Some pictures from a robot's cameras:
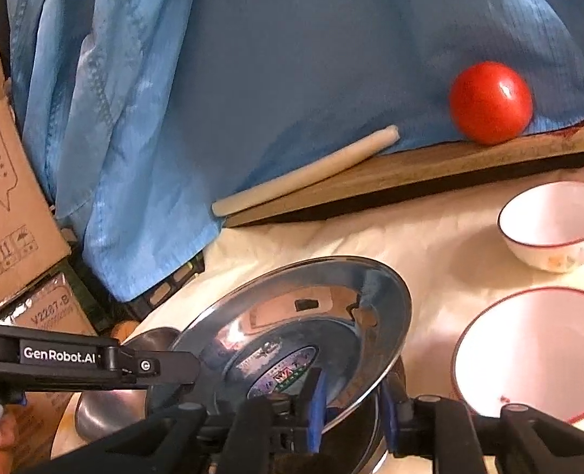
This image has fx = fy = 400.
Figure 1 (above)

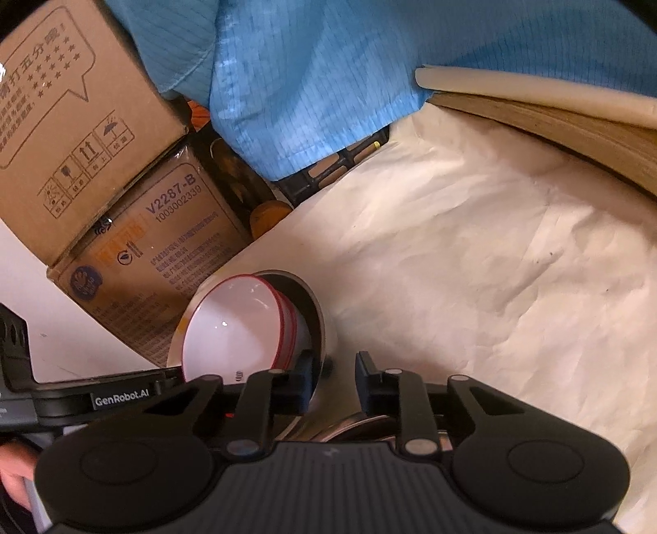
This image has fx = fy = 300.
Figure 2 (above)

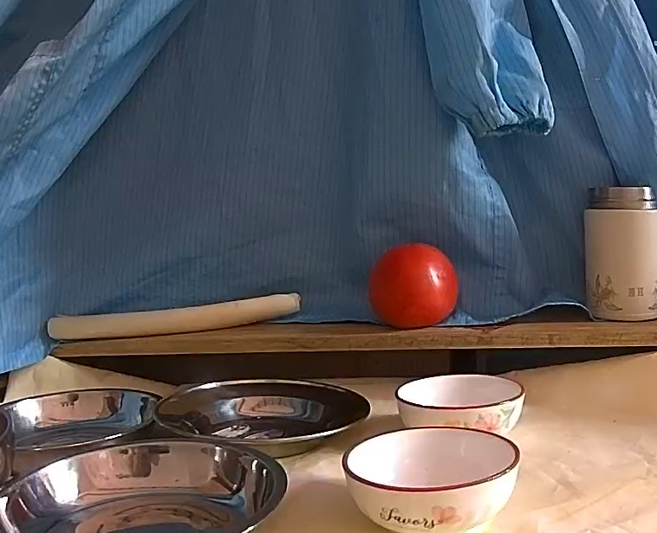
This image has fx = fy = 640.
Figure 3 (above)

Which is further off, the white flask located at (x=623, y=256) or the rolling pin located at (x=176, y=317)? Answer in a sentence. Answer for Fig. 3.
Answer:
Between the rolling pin located at (x=176, y=317) and the white flask located at (x=623, y=256), the one that lies farther from the camera is the rolling pin.
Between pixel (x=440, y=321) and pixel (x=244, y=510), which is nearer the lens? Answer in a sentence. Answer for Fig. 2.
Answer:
Of pixel (x=244, y=510) and pixel (x=440, y=321), nearest the camera position is pixel (x=244, y=510).
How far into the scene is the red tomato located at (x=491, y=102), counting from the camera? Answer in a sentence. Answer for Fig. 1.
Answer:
The red tomato located at (x=491, y=102) has a depth from the camera of 27 cm.
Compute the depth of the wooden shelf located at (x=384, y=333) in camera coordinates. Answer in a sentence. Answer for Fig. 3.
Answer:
The estimated depth of the wooden shelf located at (x=384, y=333) from the camera is 50 cm.
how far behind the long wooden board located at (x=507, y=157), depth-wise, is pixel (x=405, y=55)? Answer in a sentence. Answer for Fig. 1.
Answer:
The depth of pixel (x=405, y=55) exceeds that of the long wooden board located at (x=507, y=157) by 7 cm.
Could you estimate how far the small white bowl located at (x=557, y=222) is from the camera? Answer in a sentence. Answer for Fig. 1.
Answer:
The small white bowl located at (x=557, y=222) is at a depth of 25 cm.
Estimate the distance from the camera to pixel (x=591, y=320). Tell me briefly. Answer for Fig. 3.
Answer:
In camera coordinates, pixel (x=591, y=320) has a depth of 48 cm.
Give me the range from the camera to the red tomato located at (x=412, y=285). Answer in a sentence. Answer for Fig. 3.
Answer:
The camera is separated from the red tomato located at (x=412, y=285) by 49 cm.
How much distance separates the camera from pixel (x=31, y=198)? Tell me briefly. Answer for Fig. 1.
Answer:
Measured from the camera, pixel (x=31, y=198) is 35 cm away.
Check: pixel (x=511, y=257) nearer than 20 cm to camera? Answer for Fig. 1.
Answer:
No
